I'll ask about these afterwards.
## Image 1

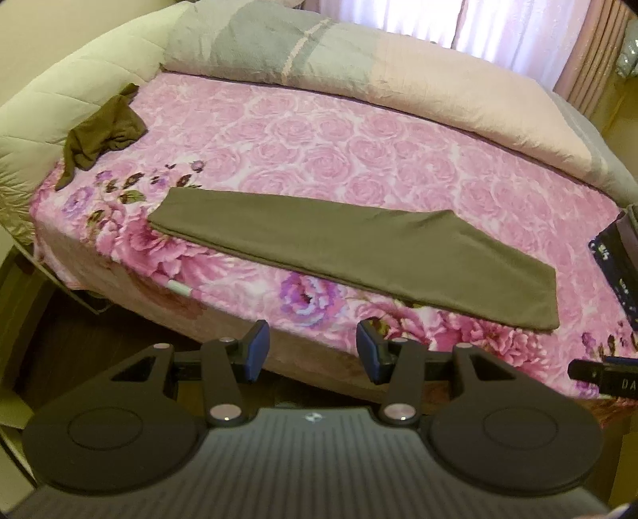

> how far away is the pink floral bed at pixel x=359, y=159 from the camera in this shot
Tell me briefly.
The depth is 69.3 cm.
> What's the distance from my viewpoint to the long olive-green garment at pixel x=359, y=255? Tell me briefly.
It's about 52.4 cm away.
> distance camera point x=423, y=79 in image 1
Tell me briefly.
Close to 79.8 cm.
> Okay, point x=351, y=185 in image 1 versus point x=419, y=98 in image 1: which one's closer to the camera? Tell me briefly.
Point x=351, y=185 in image 1, by the look of it.
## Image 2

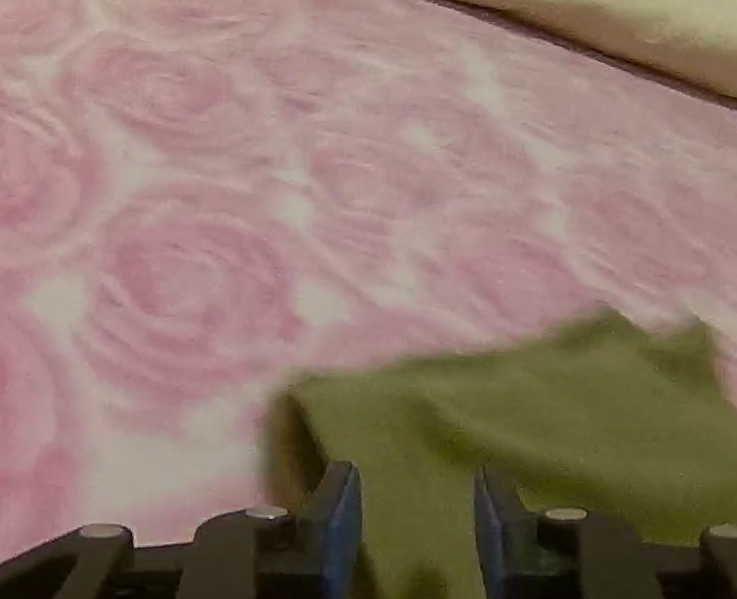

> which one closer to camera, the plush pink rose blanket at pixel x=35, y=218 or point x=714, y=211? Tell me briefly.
Should be the plush pink rose blanket at pixel x=35, y=218.
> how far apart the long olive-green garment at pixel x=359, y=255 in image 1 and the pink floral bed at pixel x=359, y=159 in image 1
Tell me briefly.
I get 28.9 cm.
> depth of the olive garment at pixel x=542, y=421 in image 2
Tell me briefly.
Roughly 23.5 cm.
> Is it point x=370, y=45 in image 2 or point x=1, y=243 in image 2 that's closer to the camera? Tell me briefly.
Point x=1, y=243 in image 2 is nearer the lens.
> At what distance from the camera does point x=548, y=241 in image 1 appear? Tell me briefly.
I'd say 58.3 cm.
